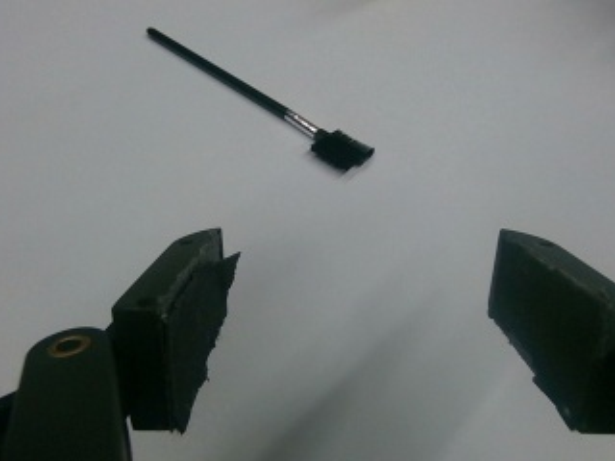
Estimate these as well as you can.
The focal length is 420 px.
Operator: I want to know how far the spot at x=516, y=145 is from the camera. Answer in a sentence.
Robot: Seen from the camera, the spot at x=516, y=145 lies at a depth of 220mm.
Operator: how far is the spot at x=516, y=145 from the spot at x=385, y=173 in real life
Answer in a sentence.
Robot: The spot at x=385, y=173 and the spot at x=516, y=145 are 78mm apart.
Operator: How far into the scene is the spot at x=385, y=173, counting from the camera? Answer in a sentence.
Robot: The spot at x=385, y=173 sits 204mm from the camera.
